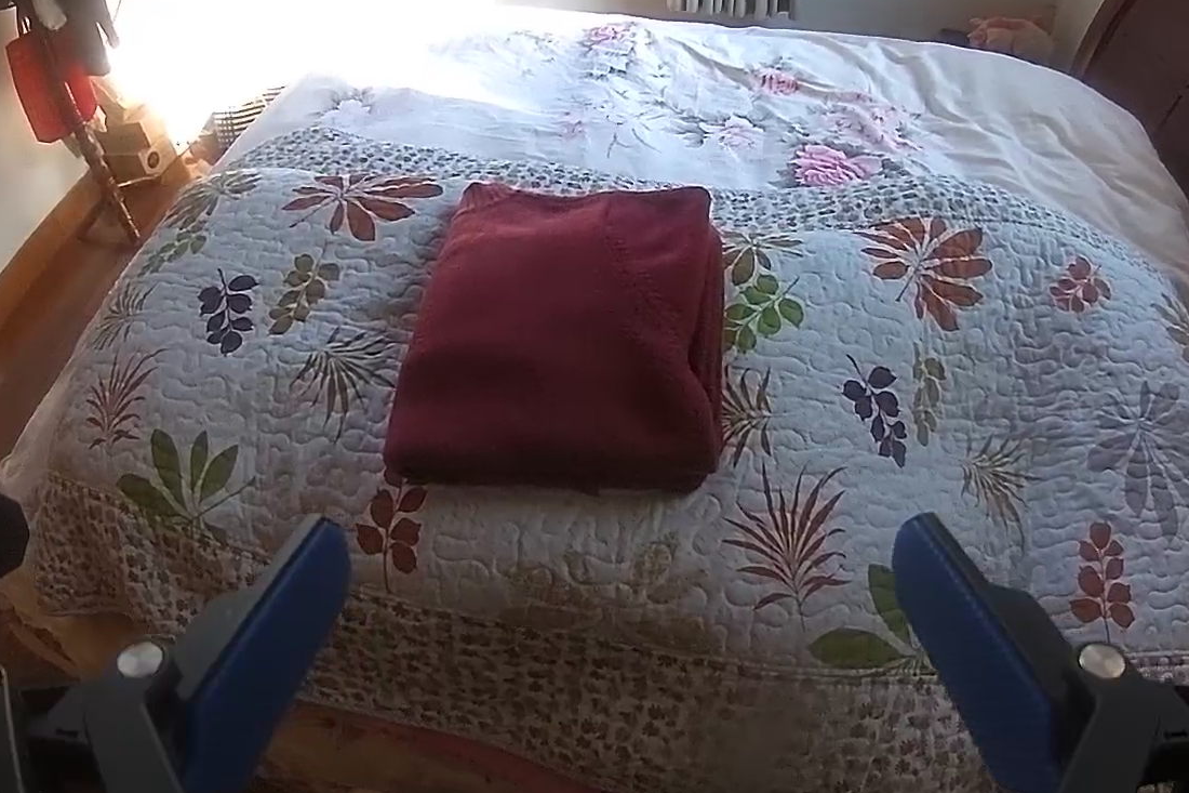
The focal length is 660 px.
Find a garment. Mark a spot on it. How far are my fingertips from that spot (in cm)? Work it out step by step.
Where the fingertips would meet: pixel (627, 521), depth ≈ 12.9 cm
Garment: pixel (561, 355), depth ≈ 46.2 cm
Ahead = object depth − fingertip depth = 46.2 − 12.9 = 33.3 cm
Right of the fingertips ≈ -4.4 cm
Down from the fingertips ≈ -2.5 cm
Distance = √(ahead² + right² + down²) = √(33.3² + (-4.4)² + (-2.5)²) = 33.7 cm
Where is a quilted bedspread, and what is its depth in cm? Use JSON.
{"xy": [933, 340], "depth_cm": 59.2}
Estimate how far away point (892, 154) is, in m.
1.02
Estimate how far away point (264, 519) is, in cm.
47.7
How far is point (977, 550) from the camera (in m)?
0.49
